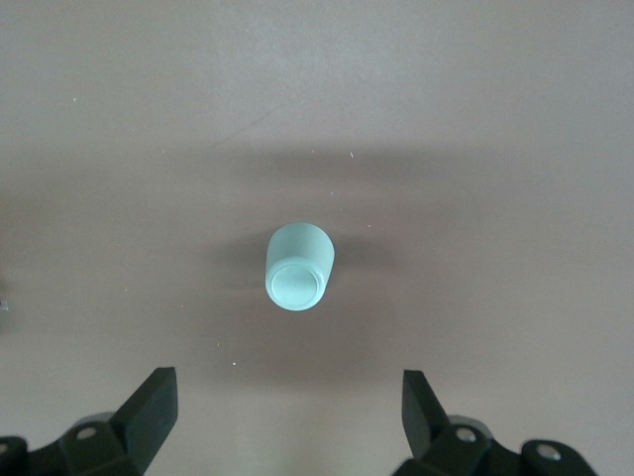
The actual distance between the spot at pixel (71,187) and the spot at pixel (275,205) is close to 8.9 in.
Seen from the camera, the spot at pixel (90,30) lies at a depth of 14.4 in.
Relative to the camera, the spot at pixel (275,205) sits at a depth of 16.6 in.
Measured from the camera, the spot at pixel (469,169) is 15.9 in away.
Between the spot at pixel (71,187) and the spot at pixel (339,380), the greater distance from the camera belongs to the spot at pixel (339,380).
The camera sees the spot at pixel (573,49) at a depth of 14.3 in.
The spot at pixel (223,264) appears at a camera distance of 17.5 in.
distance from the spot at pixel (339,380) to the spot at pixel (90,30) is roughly 18.7 in
